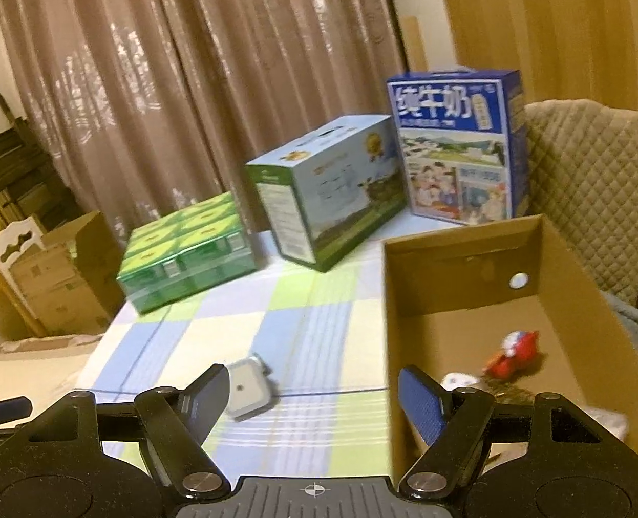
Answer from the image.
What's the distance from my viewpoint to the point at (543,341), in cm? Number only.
41.2
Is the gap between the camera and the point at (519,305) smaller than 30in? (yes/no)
Yes
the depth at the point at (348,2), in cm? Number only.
125.1
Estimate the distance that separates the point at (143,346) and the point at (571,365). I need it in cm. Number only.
66.2
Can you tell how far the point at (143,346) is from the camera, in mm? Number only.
620
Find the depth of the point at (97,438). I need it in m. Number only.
0.062
